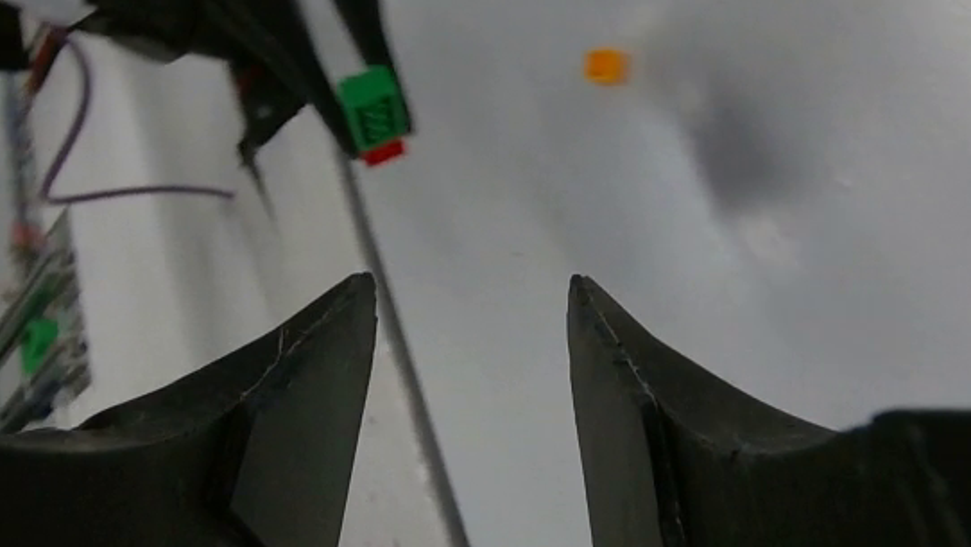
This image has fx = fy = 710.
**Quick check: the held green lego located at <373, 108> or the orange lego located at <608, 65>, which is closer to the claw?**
The held green lego.

